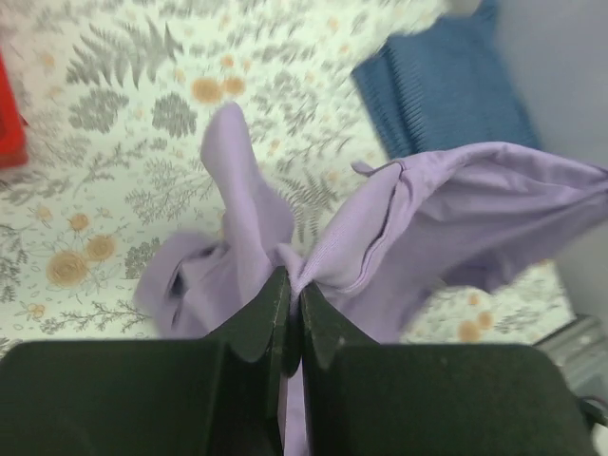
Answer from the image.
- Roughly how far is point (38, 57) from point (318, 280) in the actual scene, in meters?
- ~0.503 m
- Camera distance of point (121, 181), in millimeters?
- ~453 mm
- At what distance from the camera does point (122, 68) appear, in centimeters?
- ~47.9 cm
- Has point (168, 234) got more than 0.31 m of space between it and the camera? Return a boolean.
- True
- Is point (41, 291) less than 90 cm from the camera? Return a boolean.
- True
